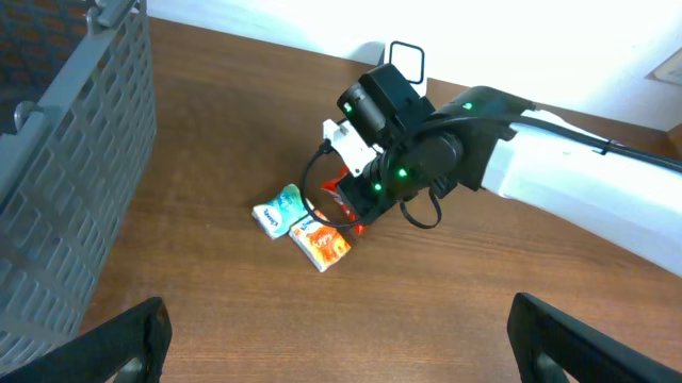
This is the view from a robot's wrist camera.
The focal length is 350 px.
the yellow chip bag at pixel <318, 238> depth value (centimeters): 48
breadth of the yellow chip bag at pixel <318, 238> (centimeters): 5
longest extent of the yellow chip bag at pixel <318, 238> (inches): 3
